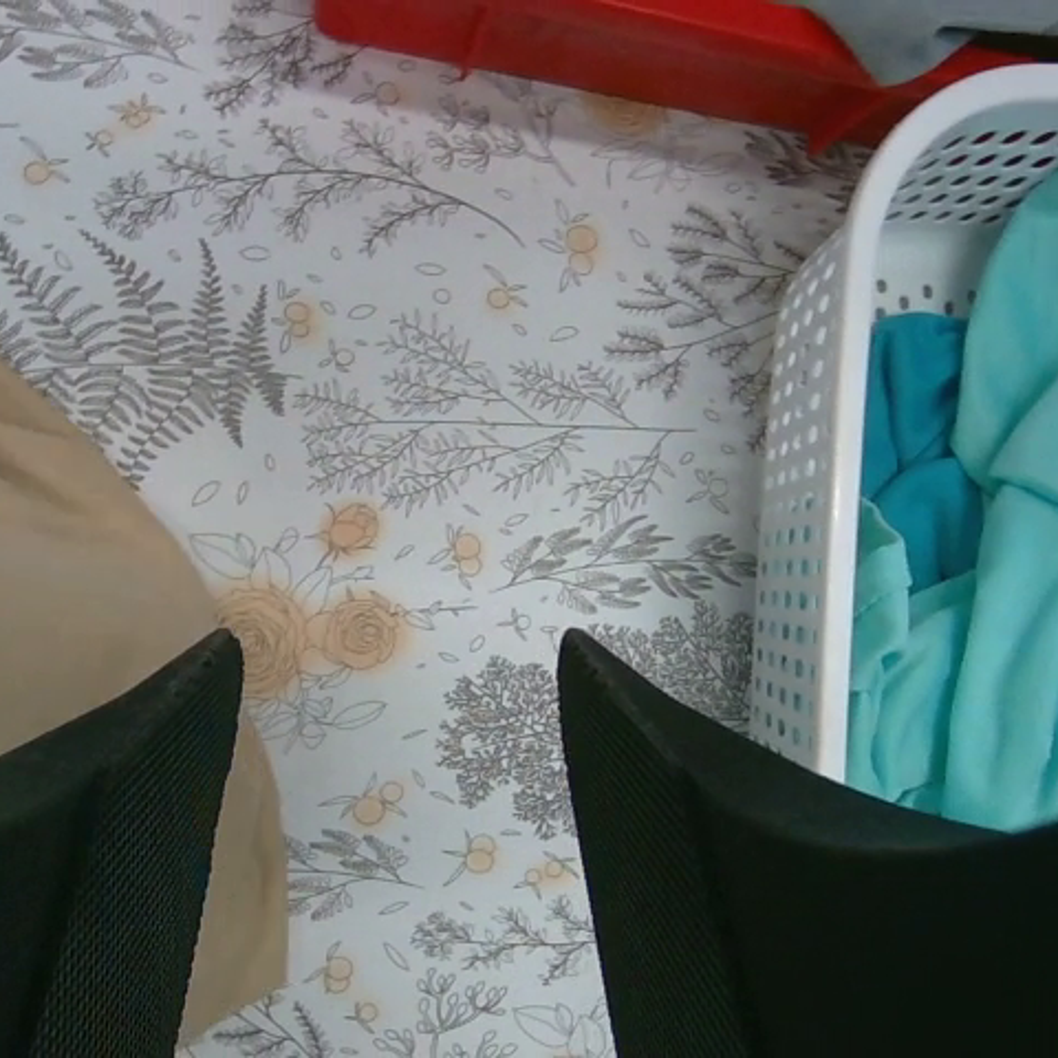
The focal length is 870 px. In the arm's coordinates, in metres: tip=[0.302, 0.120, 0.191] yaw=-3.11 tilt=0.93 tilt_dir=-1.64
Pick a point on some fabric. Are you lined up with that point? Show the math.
Fabric: pixel (900, 38)
Going straight down, the gripper lands at: (339, 614)
Error right in the image ≈ 0.164 m
Error up in the image ≈ 0.175 m
Image right, in the arm's axes = (cos(yaw), sin(yaw)) = (cos(-3.11), sin(-3.11)) = (-1.000, -0.032)
Image up, in the arm's axes = (-sin(yaw), cos(yaw)) = (0.032, -1.000)
Move = error right * image right + error up * image up = 0.164 * (-1.000, -0.032) + 0.175 * (0.032, -1.000) = (-0.158, -0.180) m
Goal = tip + move = (0.302, 0.120) + (-0.158, -0.180) = (0.144, -0.060) m
Distance to move = sqrt((-0.158)^2 + (-0.180)^2) = 0.240 m
Lined up (within 0.02 m)? 0.240 >= 0.02, so no
